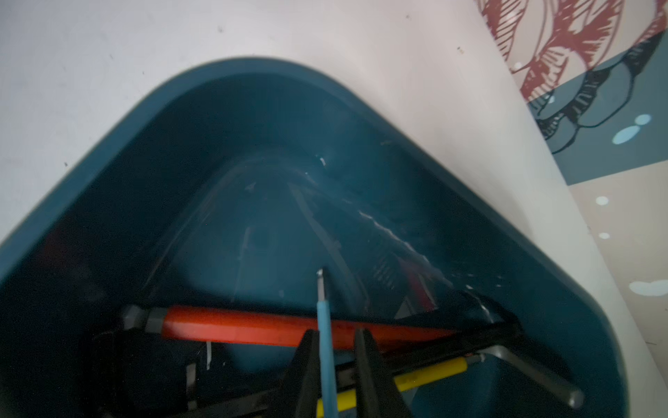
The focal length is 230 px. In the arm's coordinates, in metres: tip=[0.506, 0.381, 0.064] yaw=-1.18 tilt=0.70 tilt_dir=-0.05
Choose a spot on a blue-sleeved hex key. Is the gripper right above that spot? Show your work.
Blue-sleeved hex key: pixel (325, 322)
Spot straight below the gripper: (332, 337)
Offset right in the image ≈ -0.001 m
Offset up in the image ≈ 0.004 m
Image right, in the arm's axes = (cos(yaw), sin(yaw)) = (cos(-1.18), sin(-1.18)) = (0.381, -0.925)
Image up, in the arm's axes = (-sin(yaw), cos(yaw)) = (0.925, 0.381)
Move = offset right × image right + offset up × image up = -0.001 × (0.381, -0.925) + 0.004 × (0.925, 0.381) = (0.003, 0.002) m
Target = tip + move = (0.506, 0.381) + (0.003, 0.002) = (0.509, 0.383) m
Length of the move = √(0.003² + 0.002²) = 0.004 m
Lined up (within 0.02 m)? 0.004 < 0.02, so yes
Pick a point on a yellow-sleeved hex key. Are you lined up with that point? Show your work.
Yellow-sleeved hex key: pixel (427, 372)
Spot straight below the gripper: (332, 337)
Offset right in the image ≈ 0.065 m
Offset up in the image ≈ -0.031 m
Image right, in the arm's axes = (cos(yaw), sin(yaw)) = (cos(-1.18), sin(-1.18)) = (0.381, -0.925)
Image up, in the arm's axes = (-sin(yaw), cos(yaw)) = (0.925, 0.381)
Move = offset right × image right + offset up × image up = 0.065 × (0.381, -0.925) + (-0.031) × (0.925, 0.381) = (-0.004, -0.072) m
Target = tip + move = (0.506, 0.381) + (-0.004, -0.072) = (0.502, 0.309) m
Length of the move = √((-0.004)² + (-0.072)²) = 0.072 m
Lined up (within 0.02 m)? 0.072 ≥ 0.02, so no
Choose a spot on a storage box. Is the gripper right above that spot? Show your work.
Storage box: pixel (253, 67)
Spot straight below the gripper: (332, 337)
Offset right in the image ≈ -0.037 m
Offset up in the image ≈ 0.089 m
Image right, in the arm's axes = (cos(yaw), sin(yaw)) = (cos(-1.18), sin(-1.18)) = (0.381, -0.925)
Image up, in the arm's axes = (-sin(yaw), cos(yaw)) = (0.925, 0.381)
Move = offset right × image right + offset up × image up = -0.037 × (0.381, -0.925) + 0.089 × (0.925, 0.381) = (0.068, 0.068) m
Target = tip + move = (0.506, 0.381) + (0.068, 0.068) = (0.574, 0.449) m
Length of the move = √(0.068² + 0.068²) = 0.096 m
Lined up (within 0.02 m)? 0.096 ≥ 0.02, so no
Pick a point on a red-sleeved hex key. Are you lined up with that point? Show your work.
Red-sleeved hex key: pixel (253, 325)
Spot straight below the gripper: (332, 337)
Offset right in the image ≈ -0.032 m
Offset up in the image ≈ -0.001 m
Image right, in the arm's axes = (cos(yaw), sin(yaw)) = (cos(-1.18), sin(-1.18)) = (0.381, -0.925)
Image up, in the arm's axes = (-sin(yaw), cos(yaw)) = (0.925, 0.381)
Move = offset right × image right + offset up × image up = -0.032 × (0.381, -0.925) + (-0.001) × (0.925, 0.381) = (-0.013, 0.029) m
Target = tip + move = (0.506, 0.381) + (-0.013, 0.029) = (0.493, 0.410) m
Length of the move = √((-0.013)² + 0.029²) = 0.032 m
Lined up (within 0.02 m)? 0.032 ≥ 0.02, so no
